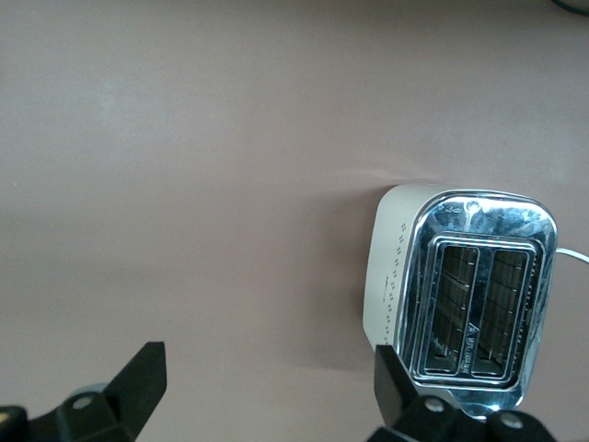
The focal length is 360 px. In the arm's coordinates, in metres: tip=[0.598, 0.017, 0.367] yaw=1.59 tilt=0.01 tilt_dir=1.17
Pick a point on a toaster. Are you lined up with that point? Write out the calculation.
Toaster: at (461, 260)
Going straight down, the gripper lands at: (283, 232)
Error right in the picture ~ 0.186 m
Error up in the picture ~ -0.007 m
Picture right, in the arm's axes = (cos(yaw), sin(yaw)) = (cos(1.59), sin(1.59)) = (-0.019, 1.000)
Picture up, in the arm's axes = (-sin(yaw), cos(yaw)) = (-1.000, -0.019)
Move = error right * picture right + error up * picture up = 0.186 * (-0.019, 1.000) + (-0.007) * (-1.000, -0.019) = (0.003, 0.186) m
Target = tip + move = (0.598, 0.017) + (0.003, 0.186) = (0.601, 0.203) m
Distance to move = sqrt(0.003**2 + 0.186**2) = 0.186 m
Lined up (within 0.02 m)? 0.186 >= 0.02, so no
